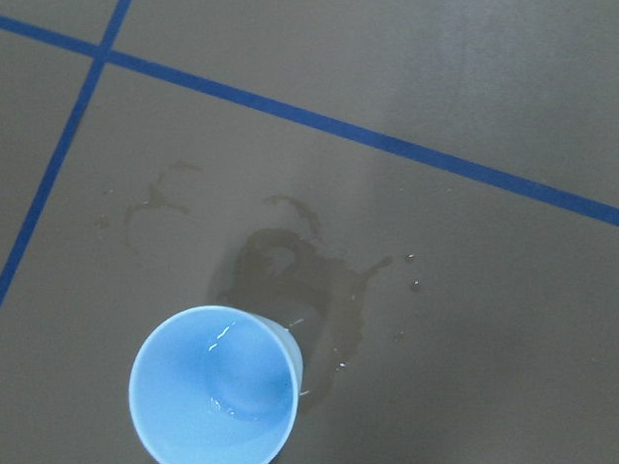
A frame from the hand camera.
Question: How far is the surface at column 127, row 286 away from the surface at column 8, row 12?
Answer: around 234 millimeters

Question: How far is the surface at column 502, row 341 away from the surface at column 396, row 201?
Answer: around 102 millimeters

Question: How far is the surface at column 33, row 15 away from the surface at column 38, row 356?
Answer: around 250 millimeters

Question: Find out if the surface at column 502, row 341 is farther than 580 millimeters from the camera
Answer: no

Question: From the camera, how far is the surface at column 174, row 47?
Answer: around 322 millimeters

Question: Camera-to-surface at column 127, row 286 range?
Answer: around 304 millimeters

Question: From the camera's viewpoint, is the surface at column 396, row 201 closer in than the surface at column 8, row 12?
Answer: yes

Question: How far is the surface at column 38, row 356 from me, looking through this camera?
Answer: around 306 millimeters

